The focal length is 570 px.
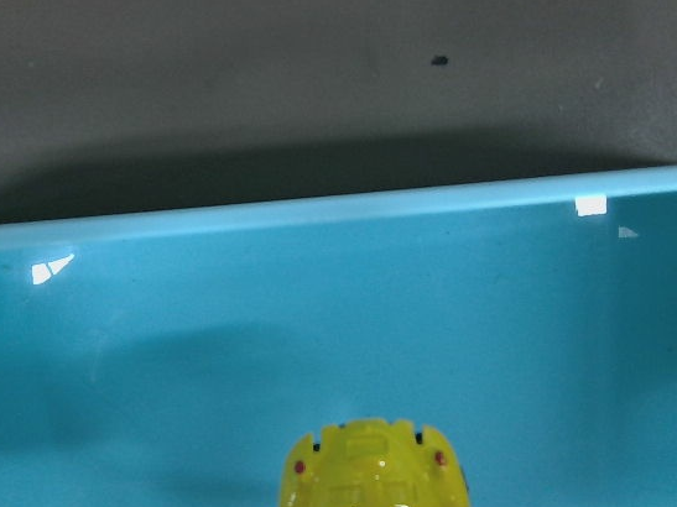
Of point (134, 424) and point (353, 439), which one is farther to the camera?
point (134, 424)

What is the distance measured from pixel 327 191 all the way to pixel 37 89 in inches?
4.15

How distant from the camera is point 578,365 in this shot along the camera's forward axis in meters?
0.215

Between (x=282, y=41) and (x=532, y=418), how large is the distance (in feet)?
0.539

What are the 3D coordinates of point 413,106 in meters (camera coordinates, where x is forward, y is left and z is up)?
(0.199, -0.026, 0.051)

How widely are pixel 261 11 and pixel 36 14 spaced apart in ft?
0.249

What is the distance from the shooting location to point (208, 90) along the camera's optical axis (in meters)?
0.195

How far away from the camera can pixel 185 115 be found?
19.6 cm

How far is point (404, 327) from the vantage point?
8.23 inches

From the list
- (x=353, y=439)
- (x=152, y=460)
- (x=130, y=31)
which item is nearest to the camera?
(x=353, y=439)

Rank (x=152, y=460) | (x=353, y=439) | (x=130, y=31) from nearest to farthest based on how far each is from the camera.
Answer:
1. (x=353, y=439)
2. (x=130, y=31)
3. (x=152, y=460)

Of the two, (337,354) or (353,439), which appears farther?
(337,354)

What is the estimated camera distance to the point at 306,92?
19.7cm

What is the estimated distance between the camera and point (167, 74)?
193mm

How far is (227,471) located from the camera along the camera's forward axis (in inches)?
8.46

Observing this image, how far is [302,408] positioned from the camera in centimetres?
21.2

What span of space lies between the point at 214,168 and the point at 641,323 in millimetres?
165

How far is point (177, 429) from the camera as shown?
0.694 feet

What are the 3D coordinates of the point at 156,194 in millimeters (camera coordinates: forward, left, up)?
(200, 64, 21)

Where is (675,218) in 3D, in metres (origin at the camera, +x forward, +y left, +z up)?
(0.207, -0.120, 0.013)
